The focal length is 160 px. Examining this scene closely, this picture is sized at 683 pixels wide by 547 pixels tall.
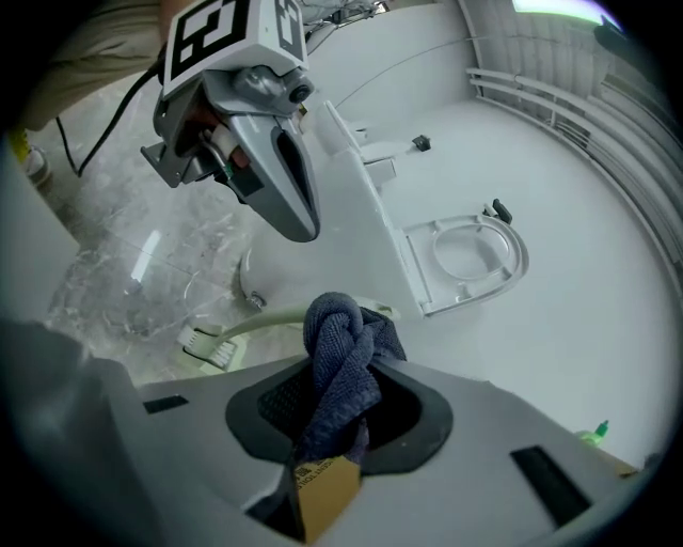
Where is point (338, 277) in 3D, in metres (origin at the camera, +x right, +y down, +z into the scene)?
(-0.008, 0.004, 0.298)

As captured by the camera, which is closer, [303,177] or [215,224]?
[303,177]

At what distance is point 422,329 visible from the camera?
30.12 inches

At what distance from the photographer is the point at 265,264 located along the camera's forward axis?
13.79 inches

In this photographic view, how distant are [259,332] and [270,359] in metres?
0.088

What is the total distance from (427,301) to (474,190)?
992 mm

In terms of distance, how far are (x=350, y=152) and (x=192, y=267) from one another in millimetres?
432

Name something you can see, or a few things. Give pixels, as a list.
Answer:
- cloth (338,357)
- brush (243,325)

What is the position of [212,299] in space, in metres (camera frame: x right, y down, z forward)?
(-0.328, 0.062, 0.342)

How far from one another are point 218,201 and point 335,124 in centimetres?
88.5

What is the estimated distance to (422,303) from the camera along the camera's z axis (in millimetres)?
513

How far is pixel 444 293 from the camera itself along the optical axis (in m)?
0.512

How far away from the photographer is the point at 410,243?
64.0 centimetres

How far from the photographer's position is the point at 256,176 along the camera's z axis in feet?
0.276

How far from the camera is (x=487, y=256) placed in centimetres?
54.0

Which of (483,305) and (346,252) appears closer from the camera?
(346,252)

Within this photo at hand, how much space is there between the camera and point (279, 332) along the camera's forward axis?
0.498 metres

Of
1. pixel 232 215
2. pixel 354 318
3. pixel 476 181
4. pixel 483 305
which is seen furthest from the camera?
pixel 476 181
